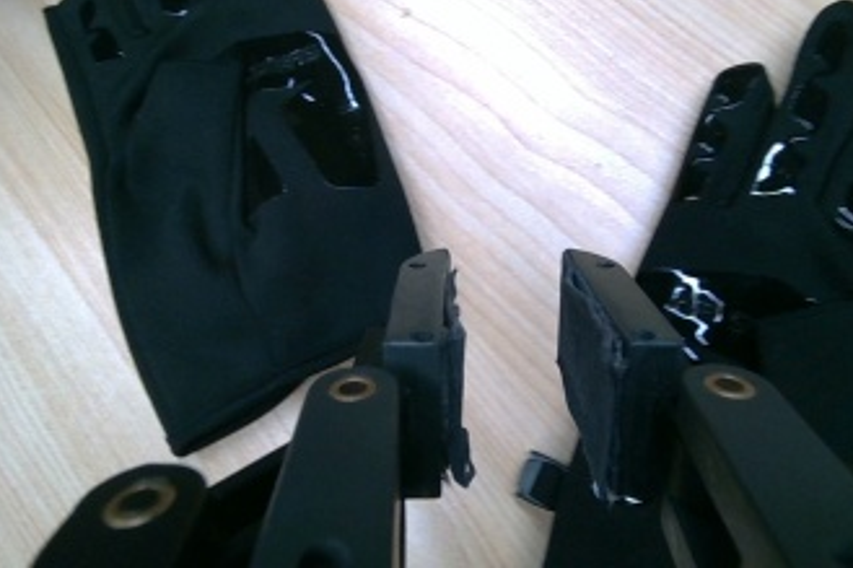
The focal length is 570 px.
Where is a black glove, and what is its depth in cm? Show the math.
Pixel: (257, 234)
Edge pixels: (99, 218), (377, 125)
Span in pixels = √((377 - 99)² + (218 - 125)²) = 293 px
True span ≈ 9.7 cm
Depth = focal length · true span / span in pixels = 570 · 9.7 / 293 = 18.9 cm
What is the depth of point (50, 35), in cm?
20.8
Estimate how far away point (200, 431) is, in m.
0.167
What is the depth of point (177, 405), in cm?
16.9
